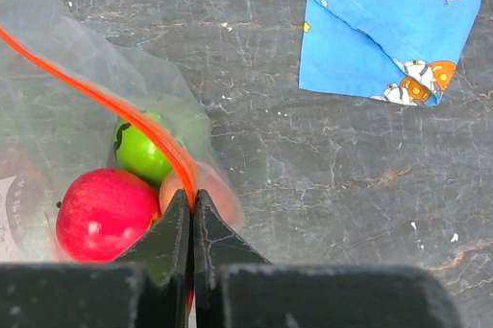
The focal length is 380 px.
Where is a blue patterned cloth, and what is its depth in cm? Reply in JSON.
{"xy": [389, 7], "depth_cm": 40.5}
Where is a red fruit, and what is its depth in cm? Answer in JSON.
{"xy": [106, 213], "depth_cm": 26.1}
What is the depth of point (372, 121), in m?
0.40
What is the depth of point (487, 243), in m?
0.40
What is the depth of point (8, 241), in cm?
35.4
